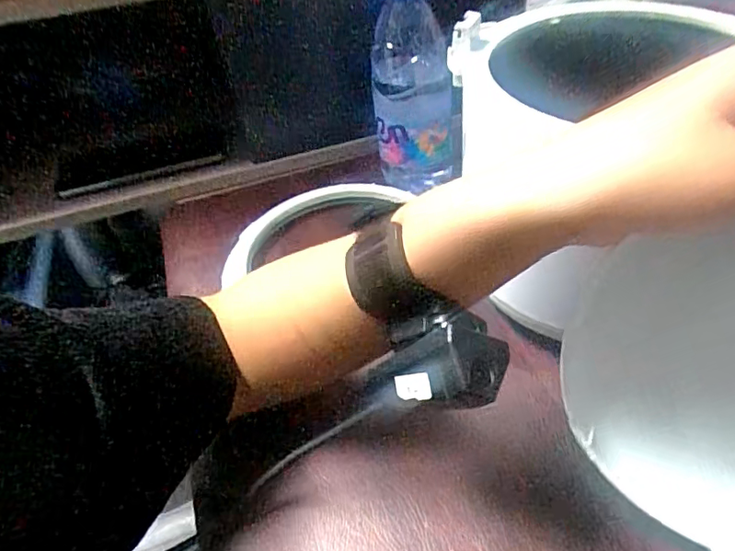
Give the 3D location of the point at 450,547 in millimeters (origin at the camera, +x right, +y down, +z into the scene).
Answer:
(47, 152, 312)

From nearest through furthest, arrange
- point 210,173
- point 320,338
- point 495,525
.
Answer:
1. point 320,338
2. point 495,525
3. point 210,173

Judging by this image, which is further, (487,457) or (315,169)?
(315,169)

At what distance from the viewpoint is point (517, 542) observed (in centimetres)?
31.1

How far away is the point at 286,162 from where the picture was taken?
1.917 ft

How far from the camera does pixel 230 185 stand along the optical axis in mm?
582

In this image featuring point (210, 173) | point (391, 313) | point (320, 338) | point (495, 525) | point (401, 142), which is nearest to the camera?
point (391, 313)

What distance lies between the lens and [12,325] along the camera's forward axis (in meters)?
0.263

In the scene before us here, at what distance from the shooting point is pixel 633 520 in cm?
30.3

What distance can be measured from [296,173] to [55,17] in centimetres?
24.3

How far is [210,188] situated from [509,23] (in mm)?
334

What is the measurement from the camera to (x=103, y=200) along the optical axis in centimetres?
56.8

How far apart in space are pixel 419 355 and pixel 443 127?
300 millimetres

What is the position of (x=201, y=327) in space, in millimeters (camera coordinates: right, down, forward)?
(-91, 28, 319)

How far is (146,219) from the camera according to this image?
22.59 inches

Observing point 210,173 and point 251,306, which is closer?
point 251,306

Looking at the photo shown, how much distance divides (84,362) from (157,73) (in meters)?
0.382

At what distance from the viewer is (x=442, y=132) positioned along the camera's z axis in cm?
49.8

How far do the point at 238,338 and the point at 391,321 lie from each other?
0.333 feet

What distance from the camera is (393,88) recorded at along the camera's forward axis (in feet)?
1.622

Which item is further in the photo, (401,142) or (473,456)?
(401,142)

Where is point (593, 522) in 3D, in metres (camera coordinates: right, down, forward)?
(0.128, 0.139, 0.309)

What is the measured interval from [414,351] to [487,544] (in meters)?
0.138
